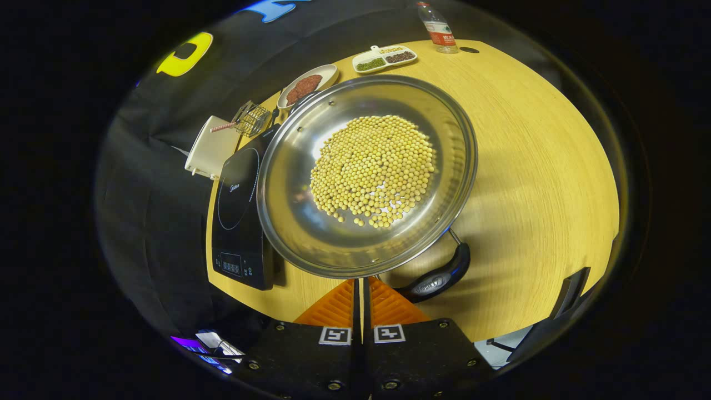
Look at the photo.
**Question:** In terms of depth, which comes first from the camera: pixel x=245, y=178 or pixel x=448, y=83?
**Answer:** pixel x=448, y=83

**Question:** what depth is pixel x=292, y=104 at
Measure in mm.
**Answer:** 382

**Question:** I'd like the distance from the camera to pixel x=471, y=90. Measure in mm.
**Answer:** 198

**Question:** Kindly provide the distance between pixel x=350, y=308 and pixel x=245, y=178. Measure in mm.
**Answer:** 344

